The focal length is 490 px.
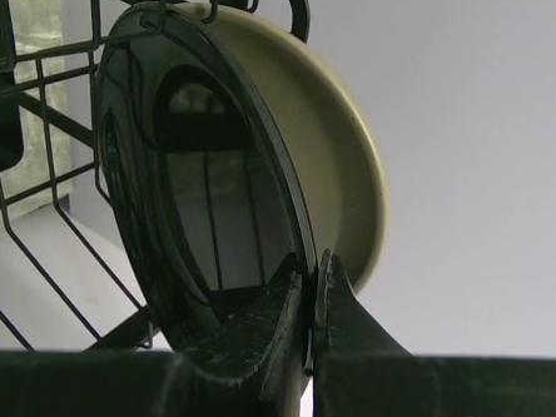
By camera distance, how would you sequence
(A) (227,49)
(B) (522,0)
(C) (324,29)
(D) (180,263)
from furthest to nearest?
(C) (324,29)
(B) (522,0)
(D) (180,263)
(A) (227,49)

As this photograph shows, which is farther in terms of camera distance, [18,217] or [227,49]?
[18,217]

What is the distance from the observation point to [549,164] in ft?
0.833

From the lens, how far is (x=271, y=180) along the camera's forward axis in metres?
0.160

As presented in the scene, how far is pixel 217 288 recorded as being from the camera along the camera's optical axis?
0.642 ft

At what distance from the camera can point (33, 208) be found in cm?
50.7

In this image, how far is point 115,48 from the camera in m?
0.181

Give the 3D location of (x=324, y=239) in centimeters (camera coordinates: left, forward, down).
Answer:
(-1.8, 18.8, 1.2)

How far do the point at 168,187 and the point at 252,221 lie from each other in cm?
4.0

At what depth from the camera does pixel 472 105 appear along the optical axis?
0.263 metres

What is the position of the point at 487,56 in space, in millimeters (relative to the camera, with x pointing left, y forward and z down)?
(-110, 248, -80)

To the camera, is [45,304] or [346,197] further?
[45,304]

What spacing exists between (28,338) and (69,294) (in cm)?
5.2

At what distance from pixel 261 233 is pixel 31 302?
36.2 centimetres

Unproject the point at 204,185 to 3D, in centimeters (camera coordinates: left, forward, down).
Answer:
(2.6, 18.1, -0.8)

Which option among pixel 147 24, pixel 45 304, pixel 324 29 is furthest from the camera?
pixel 45 304

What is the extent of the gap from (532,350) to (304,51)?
0.847 feet

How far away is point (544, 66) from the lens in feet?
0.771

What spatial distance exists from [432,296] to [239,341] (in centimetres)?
27.7

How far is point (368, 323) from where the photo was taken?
0.294 feet

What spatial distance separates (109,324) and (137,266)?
0.852 ft

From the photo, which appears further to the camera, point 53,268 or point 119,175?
point 53,268

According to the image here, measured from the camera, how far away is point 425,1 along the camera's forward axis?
0.254 metres
